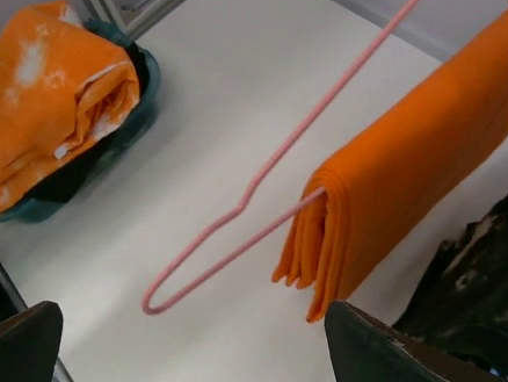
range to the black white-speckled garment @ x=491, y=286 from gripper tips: 24.4 cm
